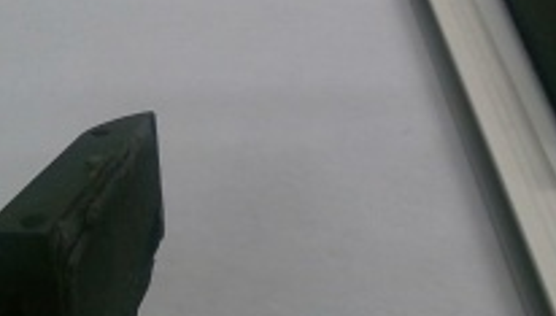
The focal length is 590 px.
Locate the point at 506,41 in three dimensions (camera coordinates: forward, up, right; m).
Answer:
(0.190, 0.039, 0.076)

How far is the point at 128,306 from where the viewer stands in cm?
8.4

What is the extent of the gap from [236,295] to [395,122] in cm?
7.3

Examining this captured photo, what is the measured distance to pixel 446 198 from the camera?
166mm

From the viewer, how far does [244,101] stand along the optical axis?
0.184 m

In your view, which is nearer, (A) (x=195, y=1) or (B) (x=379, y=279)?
(B) (x=379, y=279)

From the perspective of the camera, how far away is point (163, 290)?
0.149m

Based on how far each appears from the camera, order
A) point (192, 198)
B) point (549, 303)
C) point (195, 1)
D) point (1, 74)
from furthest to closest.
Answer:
point (195, 1)
point (1, 74)
point (192, 198)
point (549, 303)

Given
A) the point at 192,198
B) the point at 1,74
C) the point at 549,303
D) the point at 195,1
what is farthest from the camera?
the point at 195,1

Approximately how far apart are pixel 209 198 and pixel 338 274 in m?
0.041

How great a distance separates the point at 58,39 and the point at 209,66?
5.1cm

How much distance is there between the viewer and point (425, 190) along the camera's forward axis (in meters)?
0.167

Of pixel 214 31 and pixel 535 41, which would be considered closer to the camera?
pixel 535 41

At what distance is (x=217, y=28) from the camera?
0.201 meters

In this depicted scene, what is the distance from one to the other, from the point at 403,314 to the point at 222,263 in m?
0.048

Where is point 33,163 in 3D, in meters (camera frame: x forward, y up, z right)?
(0.168, -0.001, -0.068)

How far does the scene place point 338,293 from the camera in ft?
0.490

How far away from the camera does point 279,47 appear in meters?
0.198

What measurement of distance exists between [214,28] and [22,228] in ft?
0.472

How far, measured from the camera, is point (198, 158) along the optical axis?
6.75 inches

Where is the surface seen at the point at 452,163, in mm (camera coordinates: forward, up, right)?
(174, -2, 52)

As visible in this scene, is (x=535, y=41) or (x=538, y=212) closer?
(x=538, y=212)

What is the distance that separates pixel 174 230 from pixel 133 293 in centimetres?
7.3
